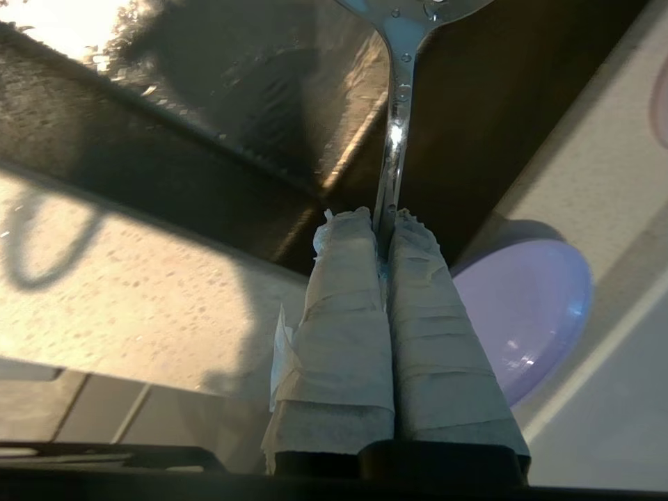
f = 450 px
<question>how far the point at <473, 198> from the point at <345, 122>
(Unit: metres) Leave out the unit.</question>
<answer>0.201</answer>
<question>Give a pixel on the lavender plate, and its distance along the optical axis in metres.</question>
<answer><527, 313>, 0.399 m</answer>
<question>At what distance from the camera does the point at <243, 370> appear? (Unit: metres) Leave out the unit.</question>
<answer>0.302</answer>
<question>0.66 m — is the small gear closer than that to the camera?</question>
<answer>not in view</answer>
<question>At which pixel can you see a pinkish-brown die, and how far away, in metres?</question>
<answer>can't see any pinkish-brown die</answer>
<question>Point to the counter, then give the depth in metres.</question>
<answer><60, 292>, 0.228 m</answer>
